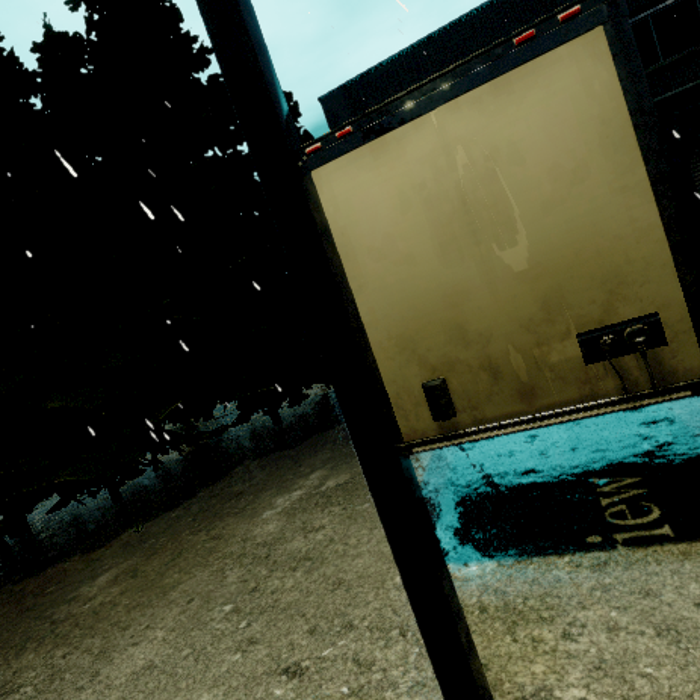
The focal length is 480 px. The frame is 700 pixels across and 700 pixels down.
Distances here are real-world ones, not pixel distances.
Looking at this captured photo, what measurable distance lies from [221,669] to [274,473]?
4.85 m

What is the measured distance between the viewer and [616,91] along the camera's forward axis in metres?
3.09

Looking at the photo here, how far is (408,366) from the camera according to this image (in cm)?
379

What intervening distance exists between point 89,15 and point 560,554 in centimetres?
1637

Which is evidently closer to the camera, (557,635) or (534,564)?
(557,635)

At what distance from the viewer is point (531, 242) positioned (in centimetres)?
338

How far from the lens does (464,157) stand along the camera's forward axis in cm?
340

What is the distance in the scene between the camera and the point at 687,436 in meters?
5.11

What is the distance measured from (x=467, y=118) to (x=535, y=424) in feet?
7.11

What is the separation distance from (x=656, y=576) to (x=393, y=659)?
1.82m

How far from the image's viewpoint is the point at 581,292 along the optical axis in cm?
335

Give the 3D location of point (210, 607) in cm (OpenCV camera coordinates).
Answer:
(-140, 256, 470)

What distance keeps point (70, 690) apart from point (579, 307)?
17.1 ft

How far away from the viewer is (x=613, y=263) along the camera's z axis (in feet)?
10.7

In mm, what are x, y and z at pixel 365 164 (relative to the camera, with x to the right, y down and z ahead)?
(99, -1370, 3606)

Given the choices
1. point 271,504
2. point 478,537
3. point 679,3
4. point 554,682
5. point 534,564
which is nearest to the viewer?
point 554,682

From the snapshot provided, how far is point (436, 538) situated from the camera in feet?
7.56

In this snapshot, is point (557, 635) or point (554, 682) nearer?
point (554, 682)

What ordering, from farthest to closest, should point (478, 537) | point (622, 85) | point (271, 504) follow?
point (271, 504) → point (478, 537) → point (622, 85)

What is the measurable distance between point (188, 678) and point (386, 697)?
1.74 metres

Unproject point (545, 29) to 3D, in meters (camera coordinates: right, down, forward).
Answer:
(1.21, -2.01, 3.16)

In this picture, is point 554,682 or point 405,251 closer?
point 554,682

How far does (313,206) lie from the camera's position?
6.85 ft
